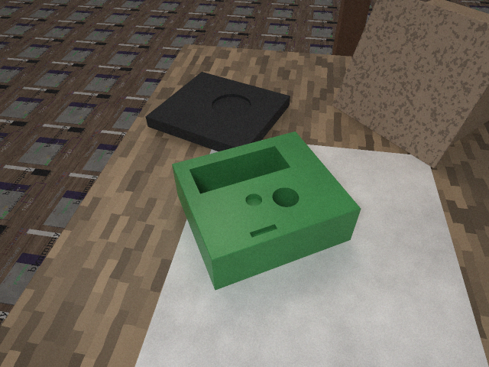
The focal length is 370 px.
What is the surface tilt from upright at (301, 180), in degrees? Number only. 90
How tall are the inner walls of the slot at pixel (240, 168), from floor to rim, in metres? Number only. 0.032
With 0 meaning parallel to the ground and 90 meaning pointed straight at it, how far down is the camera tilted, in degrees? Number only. 45
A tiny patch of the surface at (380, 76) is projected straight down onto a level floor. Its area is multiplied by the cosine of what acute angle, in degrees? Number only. 71
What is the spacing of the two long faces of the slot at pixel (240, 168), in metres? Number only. 0.030
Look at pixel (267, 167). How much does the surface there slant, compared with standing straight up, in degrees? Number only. 0
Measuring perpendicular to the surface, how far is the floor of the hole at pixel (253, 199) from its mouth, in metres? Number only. 0.005
